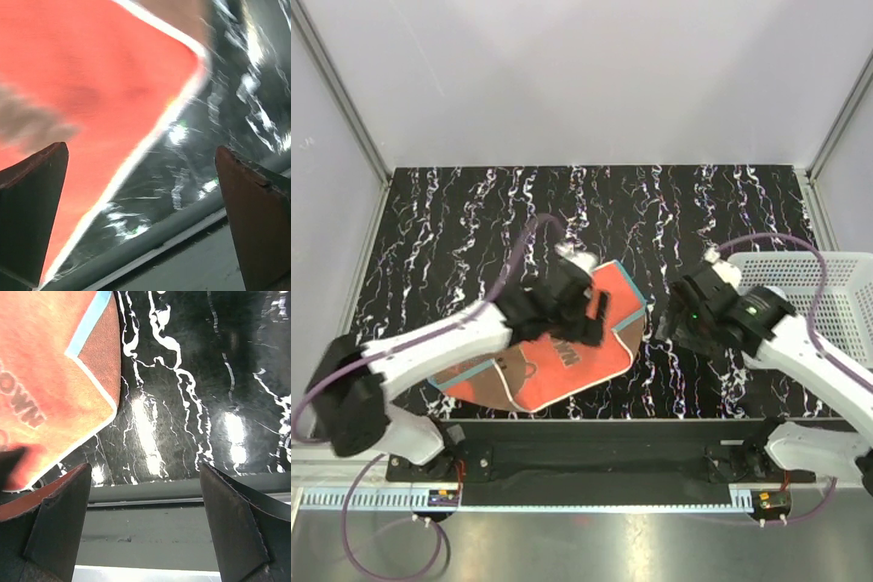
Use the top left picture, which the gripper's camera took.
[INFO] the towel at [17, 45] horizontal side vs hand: left
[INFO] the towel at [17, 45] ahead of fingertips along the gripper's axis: 85 mm
